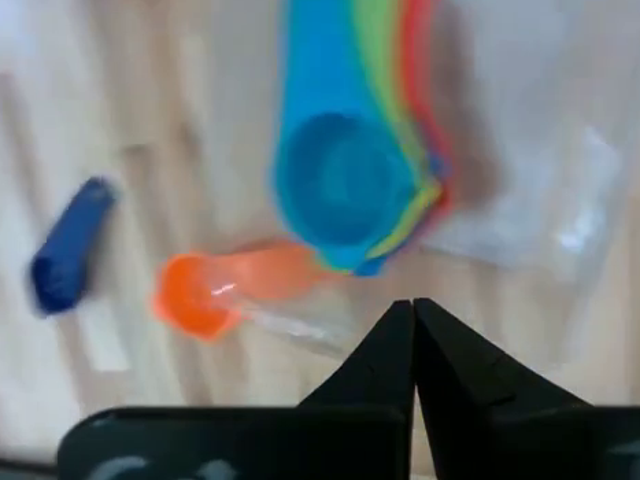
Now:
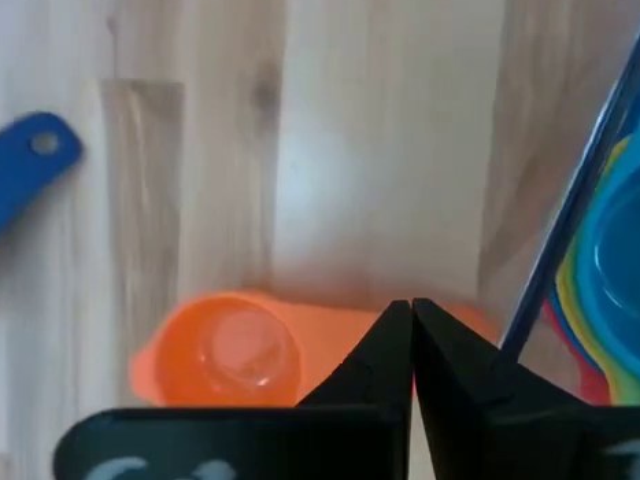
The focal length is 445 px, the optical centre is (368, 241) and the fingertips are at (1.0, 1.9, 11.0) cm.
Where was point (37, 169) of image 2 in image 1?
[95, 210]
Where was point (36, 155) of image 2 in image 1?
[93, 203]
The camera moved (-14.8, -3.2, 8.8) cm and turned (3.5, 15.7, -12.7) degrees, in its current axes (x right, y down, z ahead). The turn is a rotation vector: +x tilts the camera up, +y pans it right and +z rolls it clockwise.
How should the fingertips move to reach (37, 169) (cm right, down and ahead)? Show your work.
Match in image 1: (95, 210)
Lens distortion: small
Corrected for the turn = (95, 210) rotated by (-3.5, -15.7, 12.7) degrees = (-93, 144)
Disparity in x = -93 − 37 = -130 px
Pixels from centre = -93 − 368 = -461 px
Depth = (focal length × move right − pixels from centre × move ahead) / disparity = (445 × (-14.8) − (-461) × 8.8) / (-130) = (-6586 − (-4056.8)) / (-130) = -2529.2 / (-130) = 19.5 cm
Right of the camera ≈ -14.7 cm
Down from the camera ≈ -3.2 cm
From the fingertips = (right, down, depth) − fingertips = (-14.7, -3.2, 19.5) − (1.0, 1.9, 11.0) = (-15.7, -5.1, 8.5) cm
Is that point where the fingertips would close? no
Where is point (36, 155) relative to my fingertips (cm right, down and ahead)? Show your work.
Match in image 1: (93, 203)
Lens distortion: small
Corrected for the turn = (93, 203) rotated by (-3.5, -15.7, 12.7) degrees = (-94, 135)
Disparity in x = -94 − 36 = -130 px
Pixels from centre = -94 − 368 = -462 px
Depth = (focal length × move right − pixels from centre × move ahead) / disparity = (445 × (-14.8) − (-462) × 8.8) / (-130) = (-6586 − (-4065.6)) / (-130) = -2520.4 / (-130) = 19.4 cm
Right of the camera ≈ -14.7 cm
Down from the camera ≈ -3.8 cm
From the fingertips = (right, down, depth) − fingertips = (-14.7, -3.8, 19.4) − (1.0, 1.9, 11.0) = (-15.7, -5.7, 8.4) cm
Is that point where the fingertips would close? no
